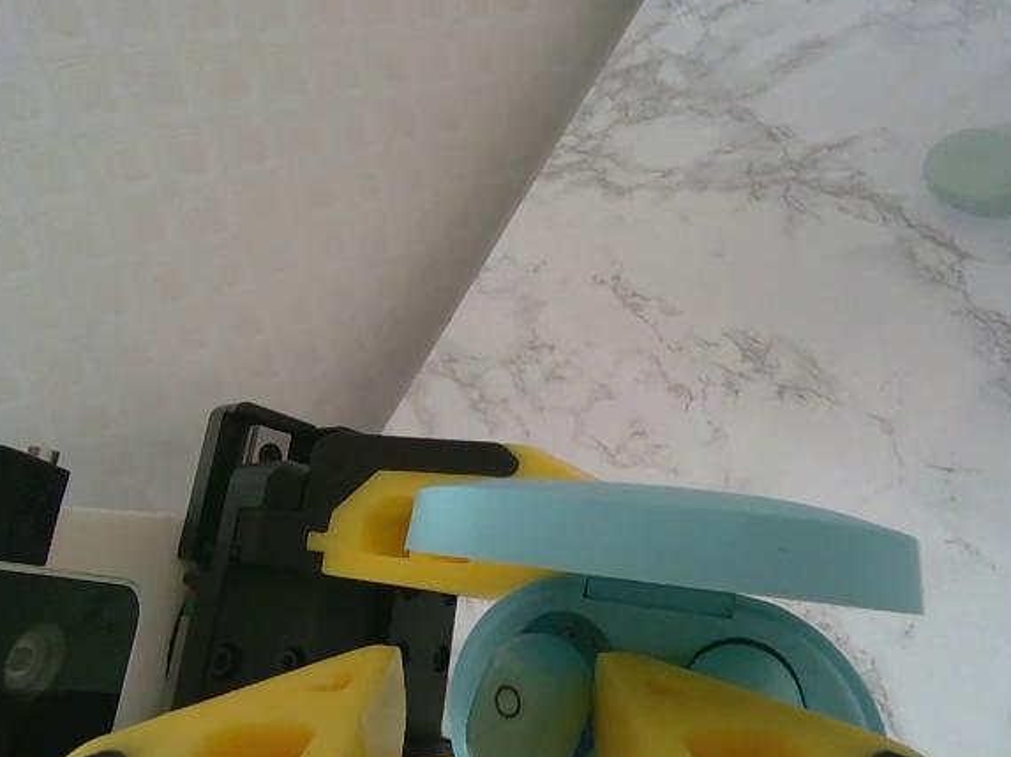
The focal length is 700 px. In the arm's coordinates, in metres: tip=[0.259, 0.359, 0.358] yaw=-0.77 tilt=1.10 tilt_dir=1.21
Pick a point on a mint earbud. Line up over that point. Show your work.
Mint earbud: pixel (523, 710)
Spot straight below the gripper: (498, 679)
Offset right in the image ≈ 0.004 m
Offset up in the image ≈ -0.004 m
Image right, in the arm's axes = (cos(yaw), sin(yaw)) = (cos(-0.77), sin(-0.77)) = (0.718, -0.696)
Image up, in the arm's axes = (-sin(yaw), cos(yaw)) = (0.696, 0.718)
Move = offset right * image right + offset up * image up = 0.004 * (0.718, -0.696) + (-0.004) * (0.696, 0.718) = (0.000, -0.006) m
Goal = tip + move = (0.259, 0.359) + (0.000, -0.006) = (0.259, 0.353) m
Length of the move = sqrt(0.000^2 + (-0.006)^2) = 0.006 m
Lined up before moving (within 0.02 m)? 0.006 < 0.02, so yes
